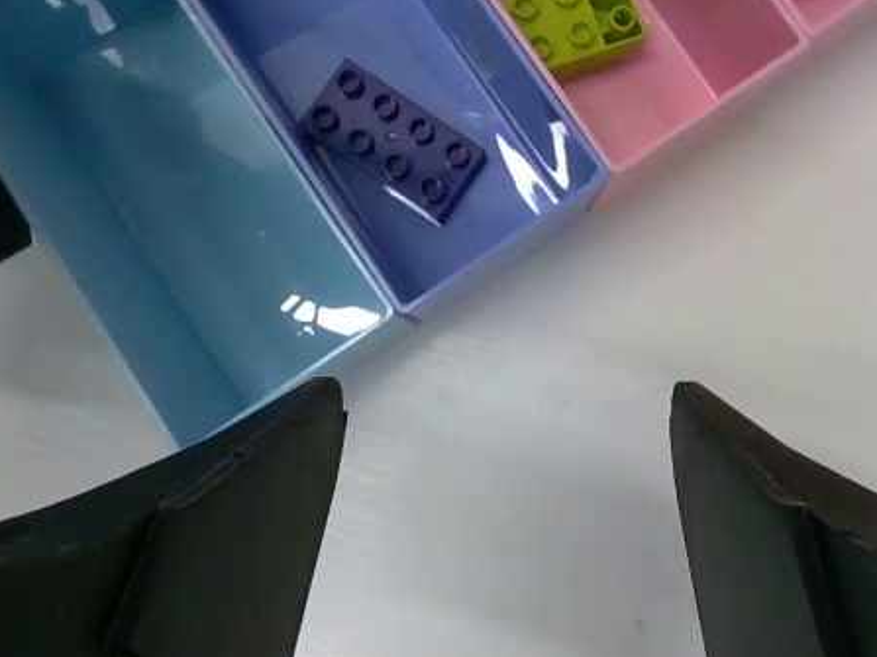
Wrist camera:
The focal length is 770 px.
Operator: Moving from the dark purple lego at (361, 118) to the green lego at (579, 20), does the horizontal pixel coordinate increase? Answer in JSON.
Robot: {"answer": "yes"}
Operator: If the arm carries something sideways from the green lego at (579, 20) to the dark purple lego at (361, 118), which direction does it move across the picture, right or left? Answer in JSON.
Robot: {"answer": "left"}
